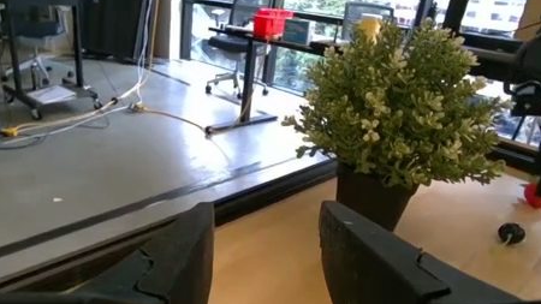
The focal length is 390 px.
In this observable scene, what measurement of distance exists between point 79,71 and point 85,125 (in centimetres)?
58.2

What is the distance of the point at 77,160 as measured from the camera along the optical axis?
1.977 m

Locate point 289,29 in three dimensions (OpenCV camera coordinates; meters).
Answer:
(0.101, -0.704, 2.257)

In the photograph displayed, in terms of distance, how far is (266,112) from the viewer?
9.793ft

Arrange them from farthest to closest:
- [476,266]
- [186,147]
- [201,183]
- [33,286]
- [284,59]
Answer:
[284,59] > [186,147] > [201,183] > [476,266] > [33,286]

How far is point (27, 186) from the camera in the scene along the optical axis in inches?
66.45

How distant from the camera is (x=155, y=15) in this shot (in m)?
3.590

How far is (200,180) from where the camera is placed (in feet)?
6.414

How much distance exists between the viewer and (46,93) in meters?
2.391

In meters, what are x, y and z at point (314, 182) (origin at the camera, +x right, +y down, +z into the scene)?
(0.055, 0.039, 0.515)

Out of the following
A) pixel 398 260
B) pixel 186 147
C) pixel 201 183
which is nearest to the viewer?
pixel 398 260

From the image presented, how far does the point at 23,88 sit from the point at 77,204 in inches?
55.26

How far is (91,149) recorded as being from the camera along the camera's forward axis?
211.4 cm

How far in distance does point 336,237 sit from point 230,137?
2455mm

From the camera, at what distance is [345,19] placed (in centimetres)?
291.7

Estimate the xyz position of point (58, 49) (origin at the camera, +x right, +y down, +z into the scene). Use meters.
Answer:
(-1.813, -0.875, 3.153)

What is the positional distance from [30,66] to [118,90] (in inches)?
25.38

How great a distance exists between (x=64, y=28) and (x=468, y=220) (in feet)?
9.957

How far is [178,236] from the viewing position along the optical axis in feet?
0.265

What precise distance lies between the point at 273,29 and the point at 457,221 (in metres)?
1.889

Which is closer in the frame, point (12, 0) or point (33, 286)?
point (33, 286)

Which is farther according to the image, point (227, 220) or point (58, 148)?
point (58, 148)

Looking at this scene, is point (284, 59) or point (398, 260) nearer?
point (398, 260)
